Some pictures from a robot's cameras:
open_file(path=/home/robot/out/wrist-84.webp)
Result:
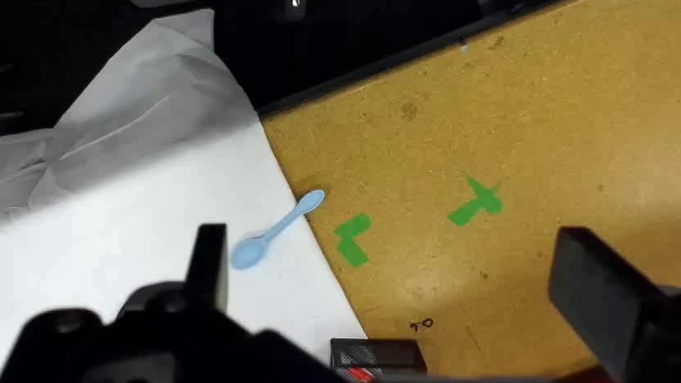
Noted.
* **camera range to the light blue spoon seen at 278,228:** 72.0 cm.
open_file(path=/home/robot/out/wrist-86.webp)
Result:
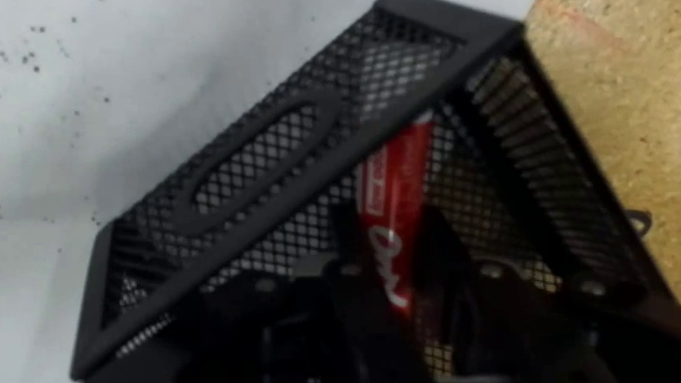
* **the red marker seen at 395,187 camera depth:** 14.3 cm.
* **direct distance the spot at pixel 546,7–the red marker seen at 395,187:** 6.7 cm.
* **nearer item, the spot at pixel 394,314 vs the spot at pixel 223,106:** The spot at pixel 394,314.
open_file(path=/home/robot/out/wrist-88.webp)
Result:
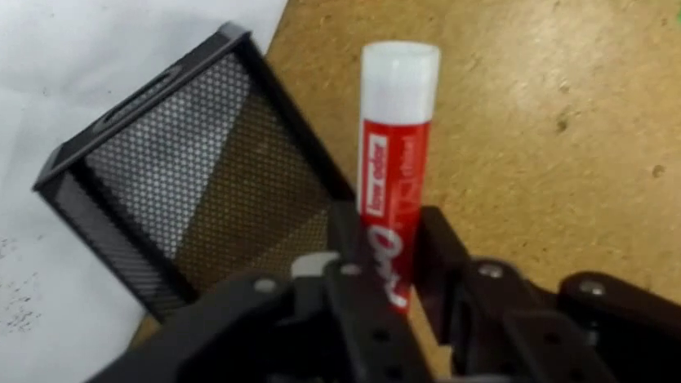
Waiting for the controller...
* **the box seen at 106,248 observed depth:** 26.0 cm.
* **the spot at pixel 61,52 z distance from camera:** 24.8 cm.
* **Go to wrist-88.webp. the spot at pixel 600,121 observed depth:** 33.6 cm.
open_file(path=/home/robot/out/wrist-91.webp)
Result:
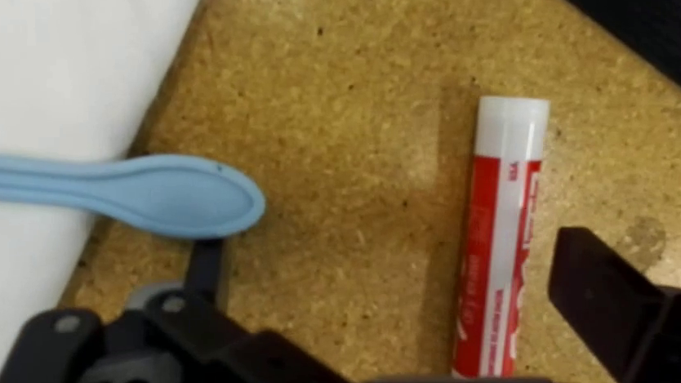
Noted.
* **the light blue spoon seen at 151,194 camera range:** 13.6 cm.
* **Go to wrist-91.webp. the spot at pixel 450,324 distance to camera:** 18.3 cm.
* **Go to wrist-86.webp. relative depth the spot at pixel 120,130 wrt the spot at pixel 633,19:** -3.2 cm.
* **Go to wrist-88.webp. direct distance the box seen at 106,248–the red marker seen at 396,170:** 16.4 cm.
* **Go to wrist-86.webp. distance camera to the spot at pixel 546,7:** 16.4 cm.
